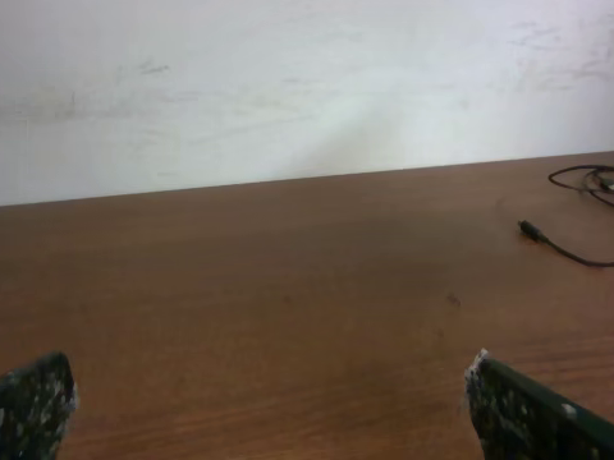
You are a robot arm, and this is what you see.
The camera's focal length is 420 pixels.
What's the straight distance from the surface at x=41, y=441 over to the surface at x=96, y=280? Use a full sentence. Answer: The estimated distance from the surface at x=96, y=280 to the surface at x=41, y=441 is 0.364 m.
I'd like the distance from the camera to the surface at x=471, y=280. Use a full sentence. Answer: In camera coordinates, the surface at x=471, y=280 has a depth of 0.416 m.
What depth does the camera see the surface at x=23, y=280 at? Use a full sentence. Answer: The surface at x=23, y=280 has a depth from the camera of 0.404 m.
Let me know the depth of the surface at x=96, y=280. Use a full sentence. Answer: The surface at x=96, y=280 is at a depth of 0.406 m.
Is the surface at x=41, y=441 out past 0.15 m from the camera? Yes or no? Answer: no
the camera and the surface at x=458, y=187 more than 0.8 m apart? Yes or no? Answer: no
Based on this photo, what's the distance between the surface at x=471, y=280 and the surface at x=333, y=138? Use a full sentence. Answer: distance from the surface at x=471, y=280 to the surface at x=333, y=138 is roughly 0.302 m
how far is it the surface at x=23, y=280 to the surface at x=420, y=153
Use a full sentence. Answer: The estimated distance from the surface at x=420, y=153 to the surface at x=23, y=280 is 0.564 m.
